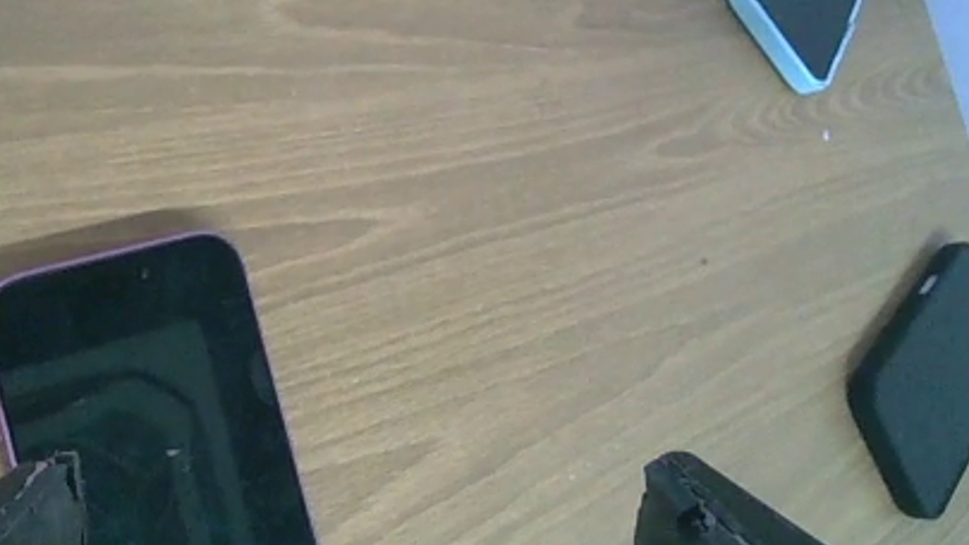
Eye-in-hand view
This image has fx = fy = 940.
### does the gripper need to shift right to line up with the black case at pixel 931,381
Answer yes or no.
Yes

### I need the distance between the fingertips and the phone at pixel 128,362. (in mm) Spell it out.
One hundred forty-eight millimetres

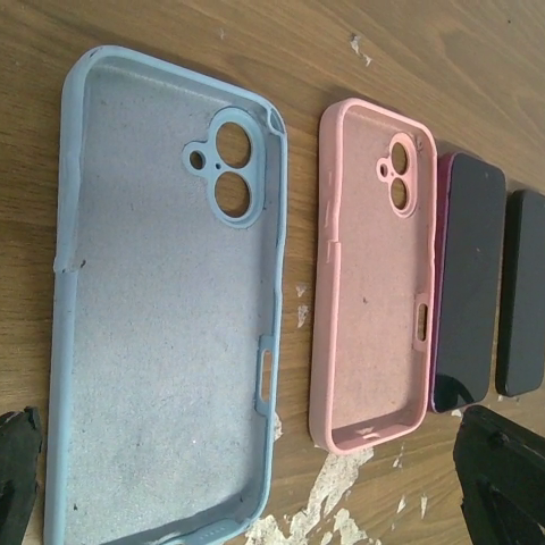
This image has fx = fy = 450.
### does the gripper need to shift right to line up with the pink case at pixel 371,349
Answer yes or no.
Yes

